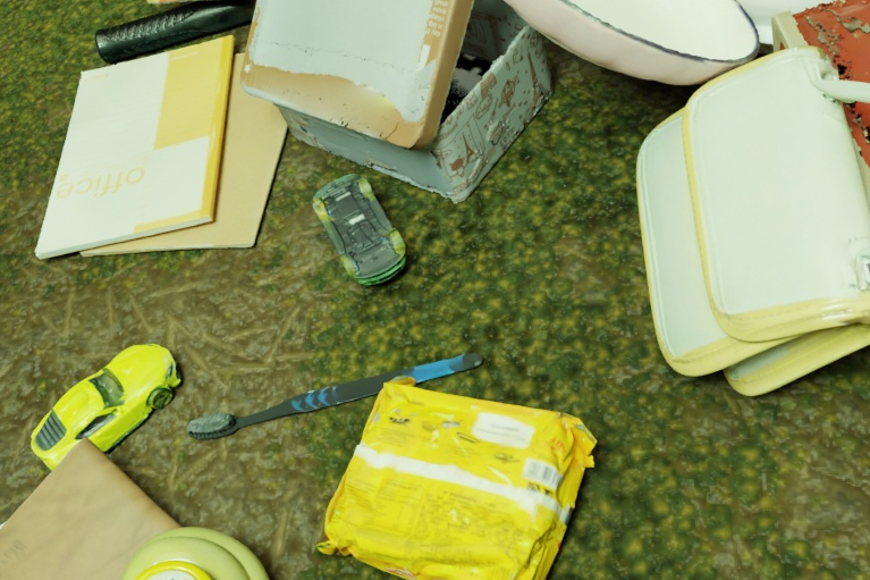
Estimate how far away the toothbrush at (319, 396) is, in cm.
63.3
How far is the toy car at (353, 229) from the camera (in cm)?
69.5
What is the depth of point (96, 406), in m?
0.66
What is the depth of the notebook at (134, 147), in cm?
83.2
